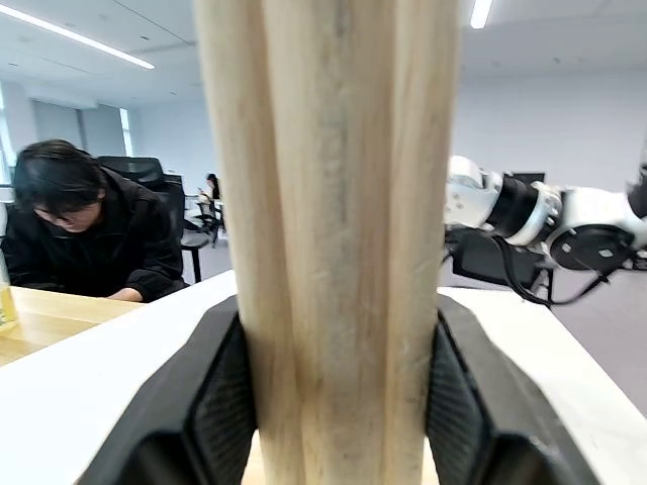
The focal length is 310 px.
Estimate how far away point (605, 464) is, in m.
0.24
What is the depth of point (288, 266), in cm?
6.4
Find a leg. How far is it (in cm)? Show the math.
Pixel: (334, 202)
Edges: (230, 242), (441, 242)
Span in the image = 441 - 230 = 211 px
Real span ≈ 4.4 cm
Depth = focal length × real span / span in the image = 310 × 4.4 / 211 = 6.5 cm
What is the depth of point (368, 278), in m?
0.06
